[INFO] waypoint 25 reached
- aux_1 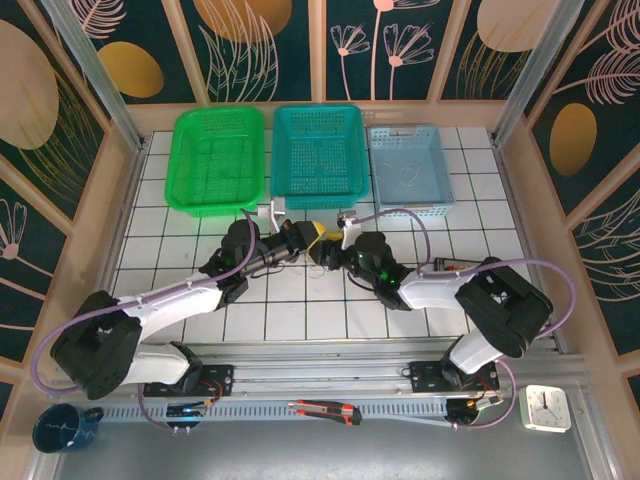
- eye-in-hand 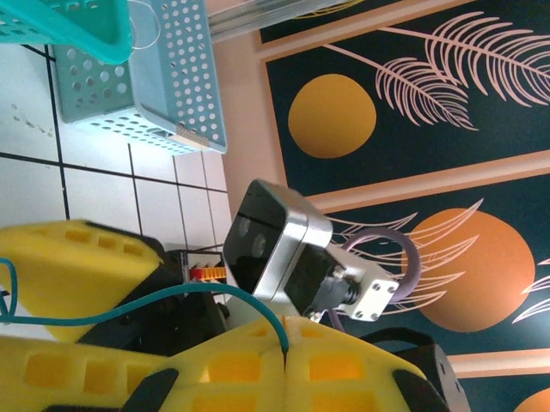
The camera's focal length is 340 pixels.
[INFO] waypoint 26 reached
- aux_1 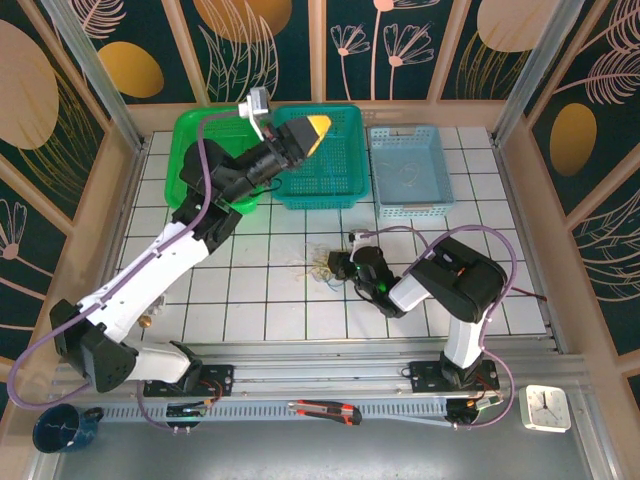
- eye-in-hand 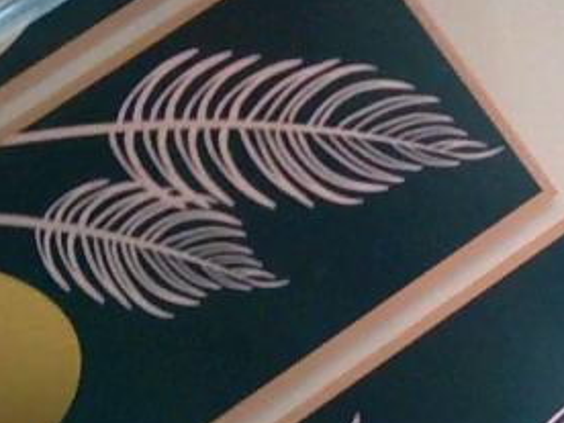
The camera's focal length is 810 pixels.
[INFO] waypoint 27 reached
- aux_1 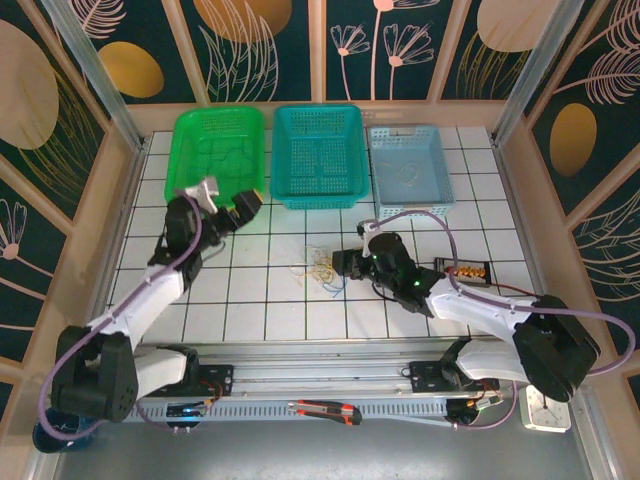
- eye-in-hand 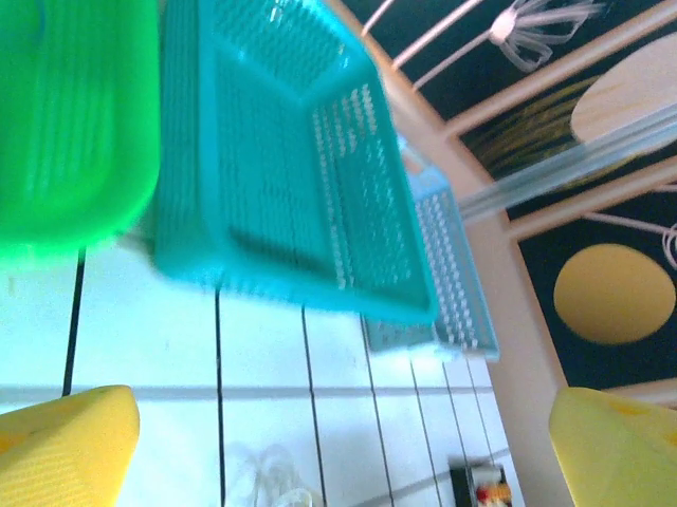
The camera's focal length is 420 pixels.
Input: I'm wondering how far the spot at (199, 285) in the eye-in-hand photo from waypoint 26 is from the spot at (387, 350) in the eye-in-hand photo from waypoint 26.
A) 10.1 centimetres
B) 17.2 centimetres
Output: B
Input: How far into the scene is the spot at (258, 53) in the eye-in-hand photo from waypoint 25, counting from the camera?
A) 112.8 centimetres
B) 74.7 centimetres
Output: B
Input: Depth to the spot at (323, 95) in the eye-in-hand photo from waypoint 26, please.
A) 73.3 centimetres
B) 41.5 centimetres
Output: A
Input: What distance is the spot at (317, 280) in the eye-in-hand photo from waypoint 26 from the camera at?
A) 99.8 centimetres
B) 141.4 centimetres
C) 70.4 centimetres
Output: C
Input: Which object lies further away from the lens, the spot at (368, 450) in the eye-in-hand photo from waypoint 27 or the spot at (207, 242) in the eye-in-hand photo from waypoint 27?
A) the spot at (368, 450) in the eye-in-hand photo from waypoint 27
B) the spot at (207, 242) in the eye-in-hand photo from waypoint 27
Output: A
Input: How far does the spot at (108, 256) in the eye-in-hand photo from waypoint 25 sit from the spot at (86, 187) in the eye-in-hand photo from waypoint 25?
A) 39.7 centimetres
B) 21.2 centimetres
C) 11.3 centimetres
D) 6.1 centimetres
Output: B
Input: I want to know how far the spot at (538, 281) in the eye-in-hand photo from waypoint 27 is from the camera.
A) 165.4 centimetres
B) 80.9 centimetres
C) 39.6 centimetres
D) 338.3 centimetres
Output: B
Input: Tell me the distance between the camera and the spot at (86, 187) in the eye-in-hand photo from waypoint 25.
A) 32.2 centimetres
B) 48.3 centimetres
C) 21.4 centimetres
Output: A
